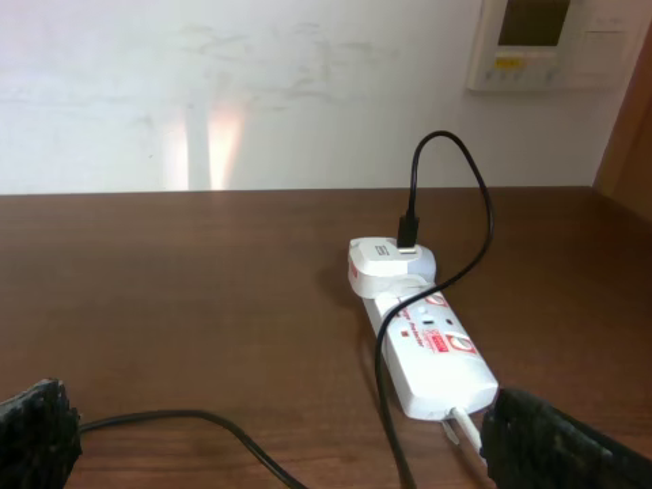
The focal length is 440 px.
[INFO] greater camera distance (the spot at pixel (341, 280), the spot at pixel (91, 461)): the spot at pixel (341, 280)
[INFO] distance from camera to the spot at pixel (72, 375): 30.5 cm
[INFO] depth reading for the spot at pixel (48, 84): 49.8 cm
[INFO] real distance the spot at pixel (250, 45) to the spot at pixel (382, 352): 39.1 cm
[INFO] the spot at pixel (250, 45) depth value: 52.2 cm
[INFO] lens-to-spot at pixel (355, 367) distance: 33.9 cm
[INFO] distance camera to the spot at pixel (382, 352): 34.7 cm
